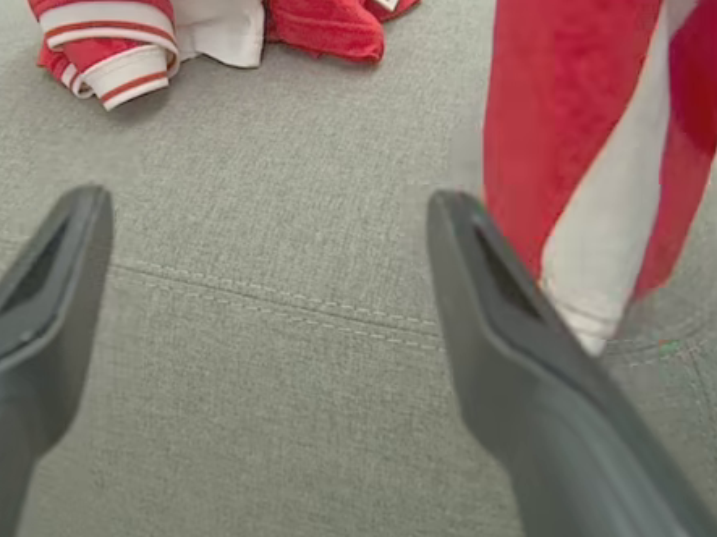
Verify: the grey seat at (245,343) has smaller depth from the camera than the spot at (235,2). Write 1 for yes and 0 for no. 1
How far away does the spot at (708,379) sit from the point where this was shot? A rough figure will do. The depth is 31 centimeters.
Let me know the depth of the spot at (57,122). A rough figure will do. The camera is 38 centimeters from the spot at (57,122).
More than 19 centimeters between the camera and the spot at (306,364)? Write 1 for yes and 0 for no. 1
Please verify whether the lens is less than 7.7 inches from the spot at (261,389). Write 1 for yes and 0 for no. 0
